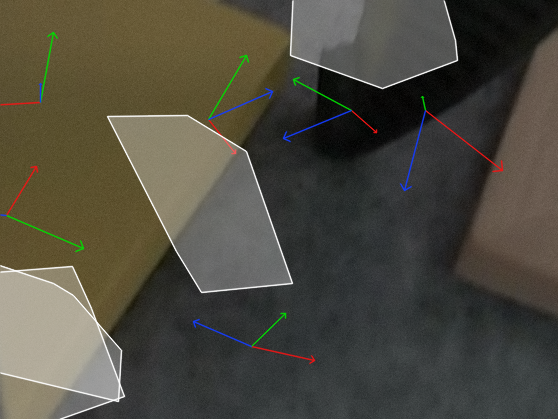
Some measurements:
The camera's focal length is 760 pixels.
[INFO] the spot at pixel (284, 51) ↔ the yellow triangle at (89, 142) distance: 34 mm
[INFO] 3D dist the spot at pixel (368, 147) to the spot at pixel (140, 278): 38 mm
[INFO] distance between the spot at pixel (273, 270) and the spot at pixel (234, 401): 21 mm
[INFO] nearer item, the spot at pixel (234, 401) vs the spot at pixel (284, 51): The spot at pixel (234, 401)
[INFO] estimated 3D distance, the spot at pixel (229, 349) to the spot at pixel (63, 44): 54 mm
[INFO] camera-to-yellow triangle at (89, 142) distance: 111 mm
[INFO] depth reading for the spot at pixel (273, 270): 112 mm
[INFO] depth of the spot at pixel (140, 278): 105 mm
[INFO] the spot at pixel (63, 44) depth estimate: 121 mm
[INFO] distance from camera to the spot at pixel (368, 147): 112 mm
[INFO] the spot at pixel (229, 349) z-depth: 105 mm
